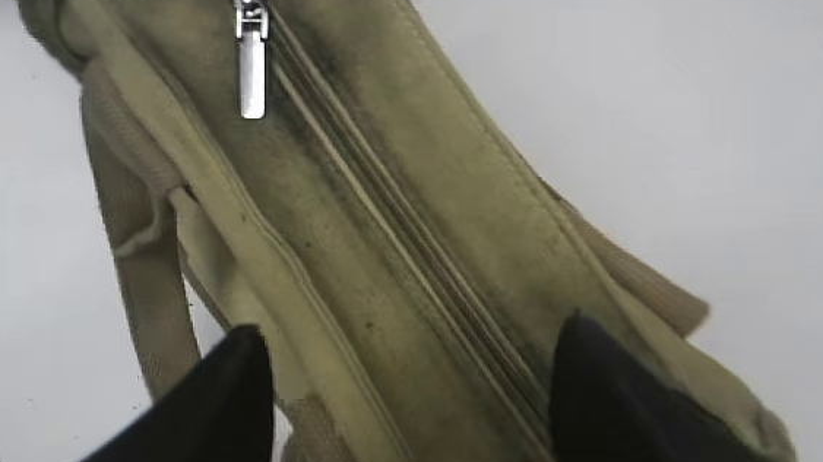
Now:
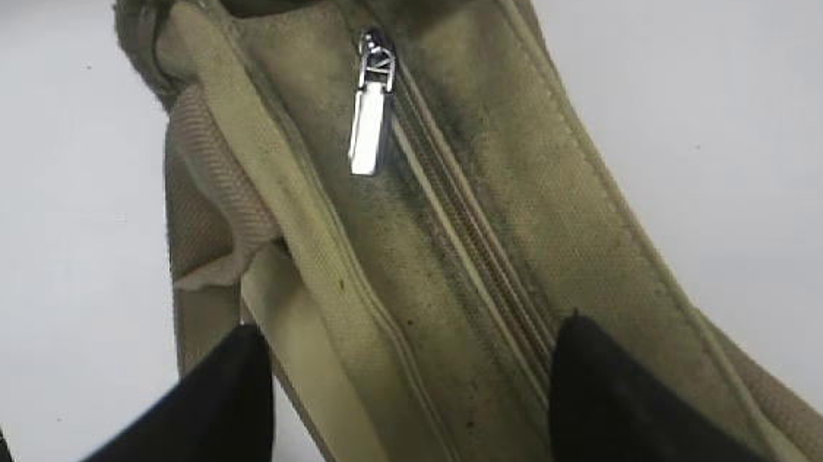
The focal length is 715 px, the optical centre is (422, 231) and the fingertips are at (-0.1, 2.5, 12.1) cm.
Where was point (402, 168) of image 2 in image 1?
[288, 107]
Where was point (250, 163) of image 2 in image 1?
[150, 122]
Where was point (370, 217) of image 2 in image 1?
[265, 156]
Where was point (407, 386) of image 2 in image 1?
[306, 299]
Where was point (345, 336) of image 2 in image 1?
[253, 265]
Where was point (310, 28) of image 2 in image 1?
out of view
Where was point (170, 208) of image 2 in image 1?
[95, 183]
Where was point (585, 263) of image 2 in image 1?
[456, 167]
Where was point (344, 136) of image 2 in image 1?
[232, 86]
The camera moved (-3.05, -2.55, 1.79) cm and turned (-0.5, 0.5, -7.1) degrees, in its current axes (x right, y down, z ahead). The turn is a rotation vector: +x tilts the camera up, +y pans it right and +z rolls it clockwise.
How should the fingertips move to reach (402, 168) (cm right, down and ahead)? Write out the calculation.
Same point in image 1: (288, 107)
Lens distortion: small
Corrected for the turn = (288, 107) rotated by (0.5, -0.5, 7.1) degrees = (298, 84)
Disparity in x = 298 - 402 = -104 px
Pixels from centre = 298 - 422 = -124 px
Depth = (focal length * move right - pixels from centre * move ahead) / disparity = (715 * (-3.05) - (-124) * 1.79) / (-104) = (-2180.75 - (-221.96)) / (-104) = -1958.79 / (-104) = 18.8 cm
Right of the camera = (x - centre x) * depth / focal length = (402 - 422) * 18.8 / 715 = -0.5 cm
Down from the camera = (y - centre y) * depth / focal length = (168 - 231) * 18.8 / 715 = -1.7 cm
Offset = (right, down, depth) - fingertips = (-0.5, -1.7, 18.8) - (-0.1, 2.5, 12.1) = (-0.4, -4.2, 6.7) cm
Between the fingers? no
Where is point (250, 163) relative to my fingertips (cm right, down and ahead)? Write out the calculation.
Same point in image 1: (150, 122)
Lens distortion: small
Corrected for the turn = (150, 122) rotated by (0.5, -0.5, 7.1) degrees = (158, 82)
Disparity in x = 158 - 250 = -92 px
Pixels from centre = 158 - 422 = -264 px
Depth = (focal length * move right - pixels from centre * move ahead) / disparity = (715 * (-3.05) - (-264) * 1.79) / (-92) = (-2180.75 - (-472.56)) / (-92) = -1708.19 / (-92) = 18.6 cm
Right of the camera = (x - centre x) * depth / focal length = (250 - 422) * 18.6 / 715 = -4.5 cm
Down from the camera = (y - centre y) * depth / focal length = (163 - 231) * 18.6 / 715 = -1.8 cm
Offset = (right, down, depth) - fingertips = (-4.5, -1.8, 18.6) - (-0.1, 2.5, 12.1) = (-4.4, -4.3, 6.5) cm
Between the fingers? no
